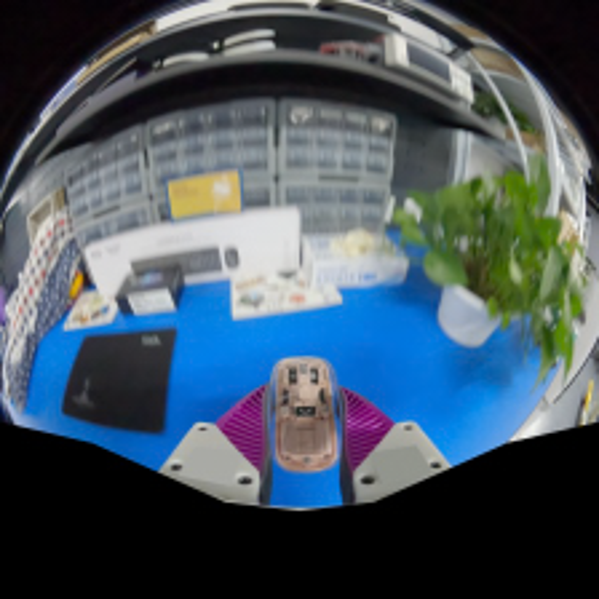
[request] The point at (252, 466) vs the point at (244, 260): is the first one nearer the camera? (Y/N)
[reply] Y.
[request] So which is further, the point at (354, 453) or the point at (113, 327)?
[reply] Checking the point at (354, 453) against the point at (113, 327), the farther from the camera turns out to be the point at (113, 327).
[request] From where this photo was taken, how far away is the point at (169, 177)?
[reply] The point at (169, 177) lies at roughly 39.9 centimeters from the camera.
